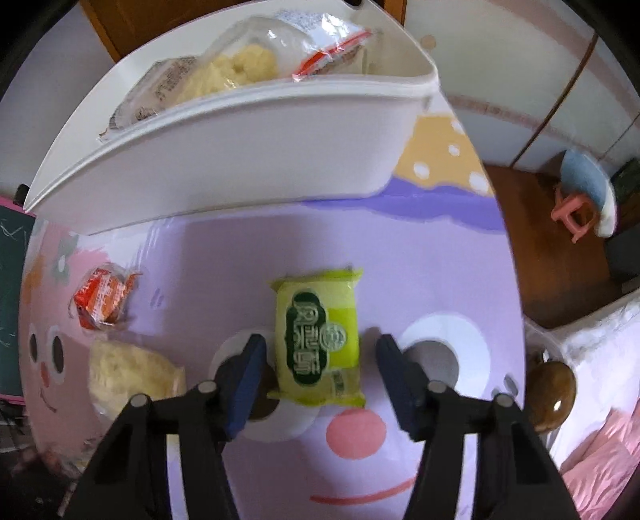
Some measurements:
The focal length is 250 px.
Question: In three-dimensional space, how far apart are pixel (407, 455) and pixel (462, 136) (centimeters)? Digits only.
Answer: 23.9

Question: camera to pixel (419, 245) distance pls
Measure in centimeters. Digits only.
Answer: 13.6

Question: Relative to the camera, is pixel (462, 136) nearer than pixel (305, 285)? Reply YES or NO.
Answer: NO

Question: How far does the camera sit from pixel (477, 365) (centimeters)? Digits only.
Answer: 11.7

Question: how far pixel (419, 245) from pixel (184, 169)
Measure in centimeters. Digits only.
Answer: 13.7

